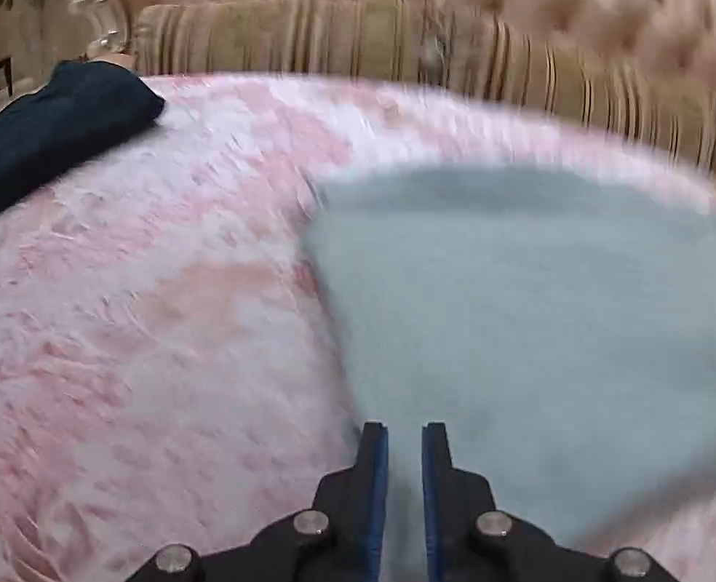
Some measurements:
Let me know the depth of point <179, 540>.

129 mm

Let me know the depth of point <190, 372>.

179 mm

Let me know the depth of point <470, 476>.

93 mm

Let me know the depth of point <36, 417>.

155 mm

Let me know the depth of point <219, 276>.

220 mm

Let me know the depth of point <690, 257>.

252 mm

